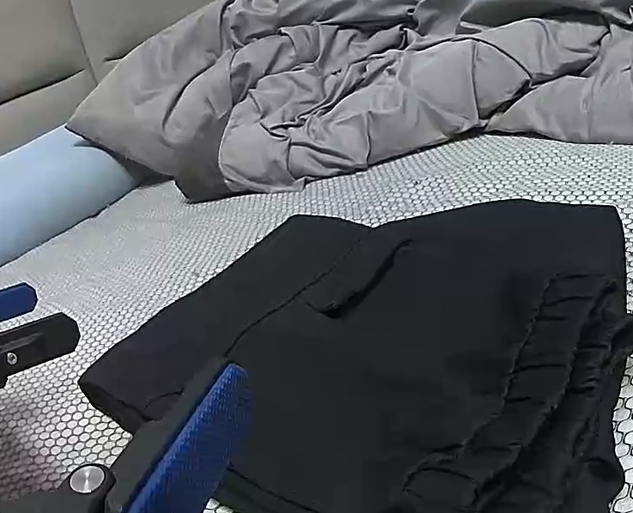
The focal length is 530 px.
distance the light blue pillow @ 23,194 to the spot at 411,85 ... 73.6 cm
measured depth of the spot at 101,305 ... 61.4 cm
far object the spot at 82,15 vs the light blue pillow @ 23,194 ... The spot at 82,15
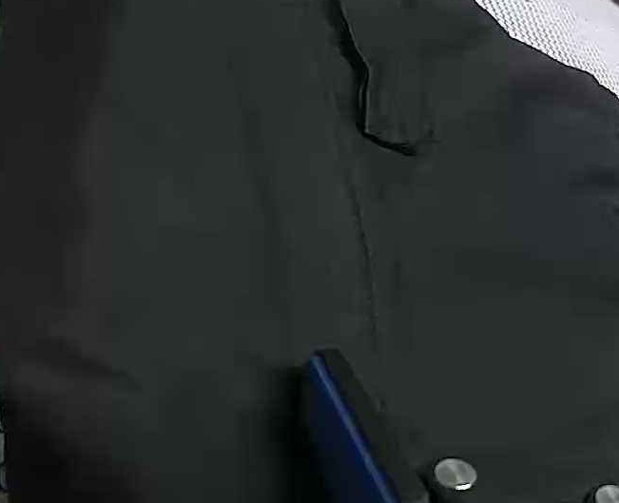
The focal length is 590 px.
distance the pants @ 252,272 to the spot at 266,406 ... 3.3 cm
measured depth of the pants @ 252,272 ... 13.9 cm
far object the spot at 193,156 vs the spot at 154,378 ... The spot at 193,156
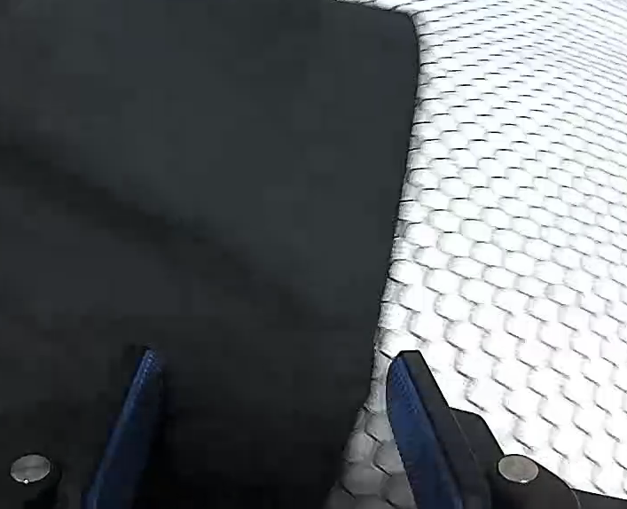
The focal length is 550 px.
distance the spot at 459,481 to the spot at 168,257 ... 11.1 cm
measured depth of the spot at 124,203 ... 17.1 cm
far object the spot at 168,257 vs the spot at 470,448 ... The spot at 168,257
